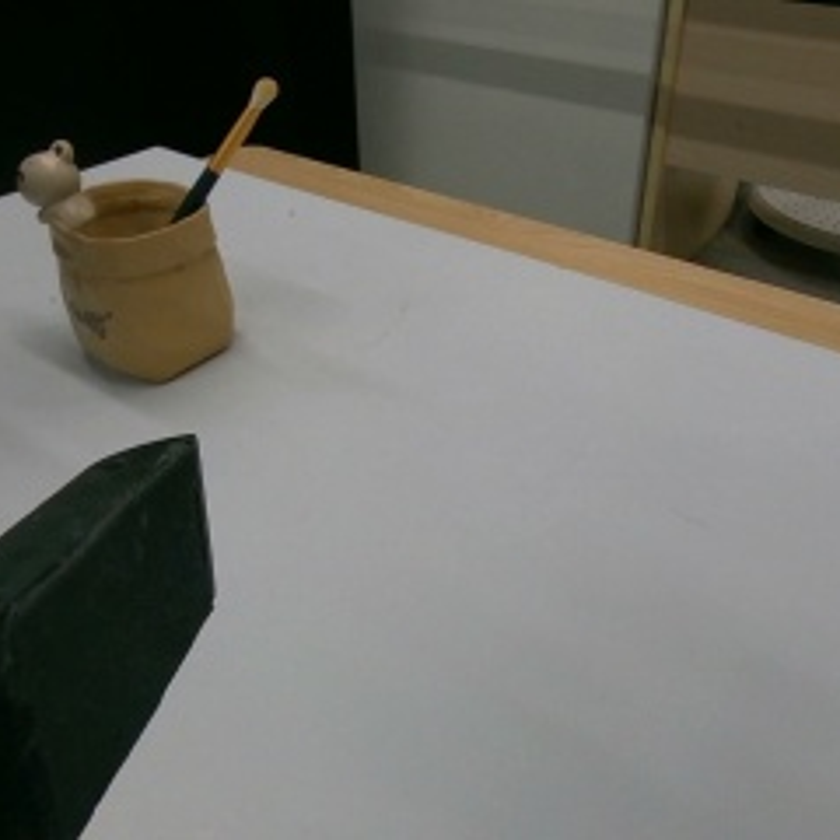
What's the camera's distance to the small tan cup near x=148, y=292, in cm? 34.9 cm
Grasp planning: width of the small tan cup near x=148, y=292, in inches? 3.0 in
